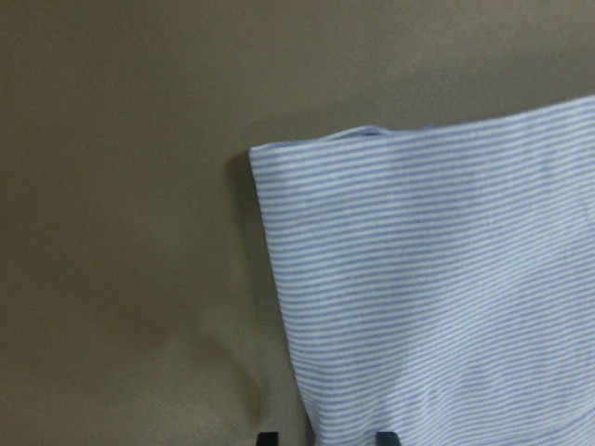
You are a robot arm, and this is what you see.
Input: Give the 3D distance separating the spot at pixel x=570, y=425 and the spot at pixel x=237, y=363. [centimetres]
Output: approximately 13.6 cm
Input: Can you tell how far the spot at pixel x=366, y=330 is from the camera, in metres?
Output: approximately 0.140 m
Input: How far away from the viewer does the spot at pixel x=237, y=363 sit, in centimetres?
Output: approximately 15.4 cm
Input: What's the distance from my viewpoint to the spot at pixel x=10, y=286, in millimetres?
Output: approximately 130 mm
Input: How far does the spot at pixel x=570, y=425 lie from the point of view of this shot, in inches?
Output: approximately 6.8 in
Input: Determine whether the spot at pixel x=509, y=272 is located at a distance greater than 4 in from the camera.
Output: yep
